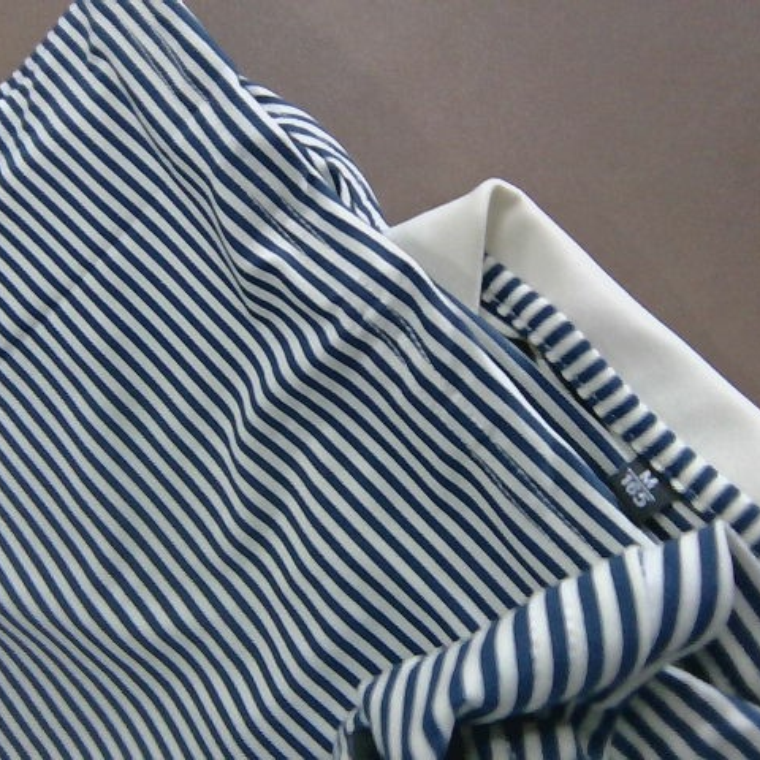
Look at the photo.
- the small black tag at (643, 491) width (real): 1.2 cm
